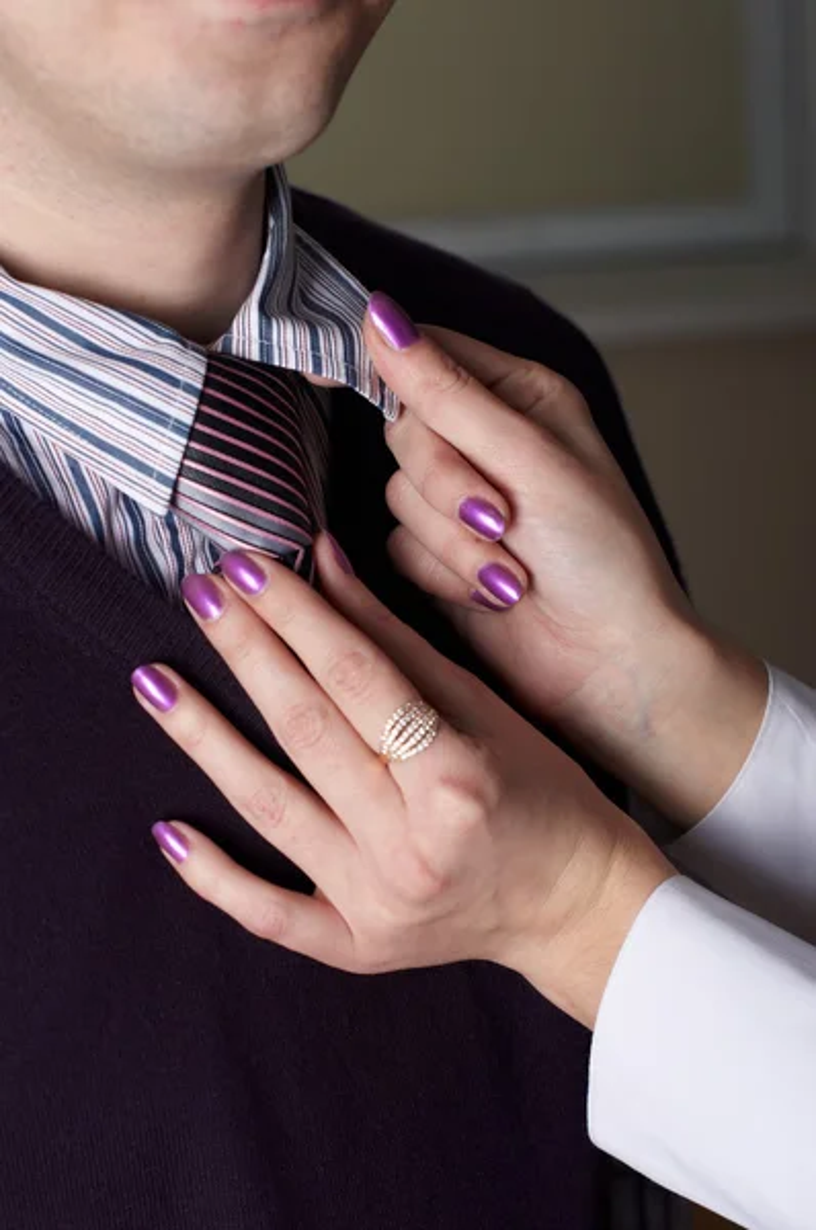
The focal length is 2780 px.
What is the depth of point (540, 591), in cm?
88.9
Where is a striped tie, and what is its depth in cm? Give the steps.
Pixel: (257, 462)
Edges: (245, 359), (271, 554)
Apparent span = sqrt((271 - 245)^2 + (554 - 359)^2) = 197 px
Actual span ≈ 5.8 cm
Distance = focal length * actual span / apparent span = 2780 * 5.8 / 197 = 81.8 cm
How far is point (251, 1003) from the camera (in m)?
0.823
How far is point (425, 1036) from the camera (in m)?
0.861
